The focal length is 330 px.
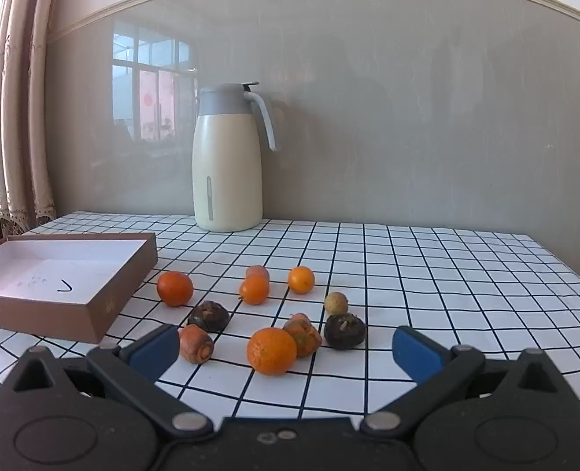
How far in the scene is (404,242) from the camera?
0.559 metres

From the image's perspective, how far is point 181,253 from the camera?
0.517 m

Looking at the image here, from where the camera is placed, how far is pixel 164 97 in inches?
26.44

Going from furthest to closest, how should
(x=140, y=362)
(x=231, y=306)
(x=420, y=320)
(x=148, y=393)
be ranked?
(x=231, y=306) → (x=420, y=320) → (x=140, y=362) → (x=148, y=393)

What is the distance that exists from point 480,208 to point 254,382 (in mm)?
594

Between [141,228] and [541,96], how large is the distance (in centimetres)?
90.9

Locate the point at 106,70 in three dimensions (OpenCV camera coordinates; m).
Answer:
(-0.471, -0.434, 0.675)

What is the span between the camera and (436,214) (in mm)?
637

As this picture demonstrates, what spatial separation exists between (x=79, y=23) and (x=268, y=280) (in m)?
0.917

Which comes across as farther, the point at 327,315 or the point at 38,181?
the point at 38,181

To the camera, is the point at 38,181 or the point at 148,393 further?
the point at 38,181

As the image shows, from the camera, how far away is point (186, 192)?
0.729 meters

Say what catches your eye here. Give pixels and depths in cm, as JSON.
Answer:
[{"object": "mandarin", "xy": [175, 288], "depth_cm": 34.6}, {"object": "checked cloth", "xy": [450, 268], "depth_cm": 45.3}, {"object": "cream thermos jug", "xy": [227, 184], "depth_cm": 57.8}]

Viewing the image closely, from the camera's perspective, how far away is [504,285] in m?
0.391

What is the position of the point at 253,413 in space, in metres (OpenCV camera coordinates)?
(-0.027, 0.130, 0.215)

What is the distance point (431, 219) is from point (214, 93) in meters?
0.492

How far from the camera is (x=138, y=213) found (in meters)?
0.772

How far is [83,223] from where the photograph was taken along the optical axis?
677 millimetres
